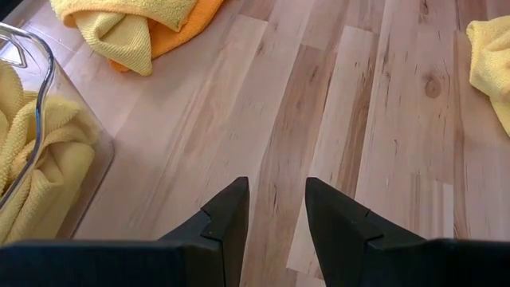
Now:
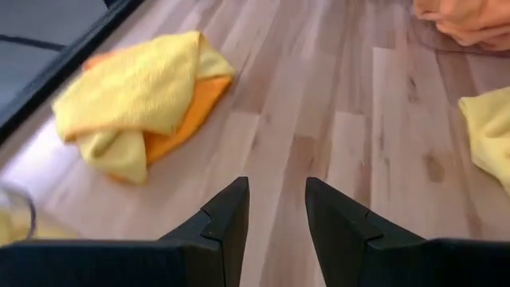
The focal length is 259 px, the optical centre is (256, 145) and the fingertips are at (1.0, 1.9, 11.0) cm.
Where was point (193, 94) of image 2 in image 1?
out of view
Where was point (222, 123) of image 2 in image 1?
[229, 26]
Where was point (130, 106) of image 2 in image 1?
out of view
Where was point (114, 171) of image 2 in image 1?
[117, 59]
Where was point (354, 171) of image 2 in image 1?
[356, 83]
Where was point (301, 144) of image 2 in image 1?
[307, 54]
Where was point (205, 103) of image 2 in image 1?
[213, 1]
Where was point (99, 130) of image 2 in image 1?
[101, 9]
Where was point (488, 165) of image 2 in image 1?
[485, 81]
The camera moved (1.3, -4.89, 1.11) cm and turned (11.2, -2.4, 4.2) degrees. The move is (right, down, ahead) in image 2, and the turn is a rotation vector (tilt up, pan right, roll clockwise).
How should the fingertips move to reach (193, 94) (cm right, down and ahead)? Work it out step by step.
Match in image 1: out of view, so can't triangulate
Depth by eye ~ 30.4 cm
Right of the camera = (x - centre x) * depth / focal length = (193 - 256) * 30.4 / 259 = -7.4 cm
Down from the camera = (y - centre y) * depth / focal length = (94 - 145) * 30.4 / 259 = -6.0 cm
From the fingertips = (right, down, depth) - fingertips = (-7.4, -6.0, 30.4) - (1.0, 1.9, 11.0) = (-8.4, -7.9, 19.4) cm
Between the fingers? no
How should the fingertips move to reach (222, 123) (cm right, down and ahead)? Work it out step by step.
Match in image 1: (229, 26)
Lens distortion: small
Corrected for the turn = (229, 26) rotated by (-11.2, 2.4, -4.2) degrees = (235, 85)
Disparity in y = 85 - 123 = -38 px
Pixels from centre = 85 - 145 = -60 px
Depth = (focal length * move down - pixels from centre * move ahead) / disparity = (259 * (-4.89) - (-60) * 1.11) / (-38) = (-1266.51 - (-66.6)) / (-38) = -1199.91 / (-38) = 31.6 cm
Right of the camera = (x - centre x) * depth / focal length = (222 - 256) * 31.6 / 259 = -4.1 cm
Down from the camera = (y - centre y) * depth / focal length = (123 - 145) * 31.6 / 259 = -2.7 cm
From the fingertips = (right, down, depth) - fingertips = (-4.1, -2.7, 31.6) - (1.0, 1.9, 11.0) = (-5.1, -4.6, 20.6) cm
Between the fingers? no
